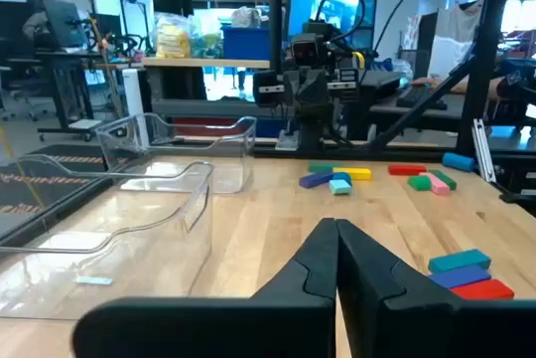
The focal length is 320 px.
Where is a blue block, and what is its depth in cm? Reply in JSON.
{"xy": [469, 258], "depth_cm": 37.7}
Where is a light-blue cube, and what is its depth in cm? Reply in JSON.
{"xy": [338, 185], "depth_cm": 55.9}
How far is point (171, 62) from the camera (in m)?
2.176
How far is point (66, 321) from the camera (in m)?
0.292
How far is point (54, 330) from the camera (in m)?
0.283
